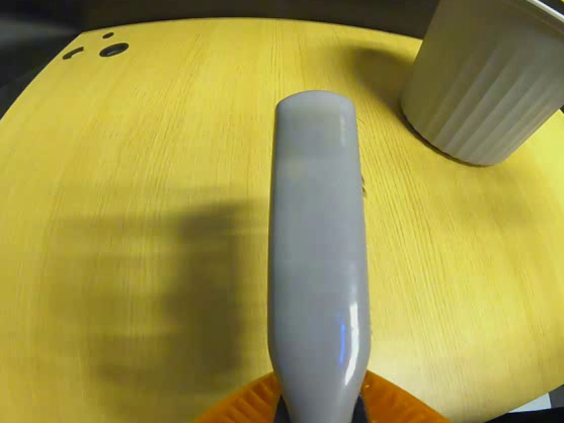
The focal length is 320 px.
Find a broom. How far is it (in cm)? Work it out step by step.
Position in the image: (318, 260)
Edge pixels: (268, 337), (370, 337)
Size in the image = 370 − 268 = 102 px
Real size ≈ 3.4 cm
Distance = focal length × real size / size in the image = 320 × 3.4 / 102 = 10.7 cm
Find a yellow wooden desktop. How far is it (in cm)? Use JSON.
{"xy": [81, 199], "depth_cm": 24.4}
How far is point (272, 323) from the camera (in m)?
0.103
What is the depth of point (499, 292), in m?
0.278
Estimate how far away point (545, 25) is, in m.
0.159
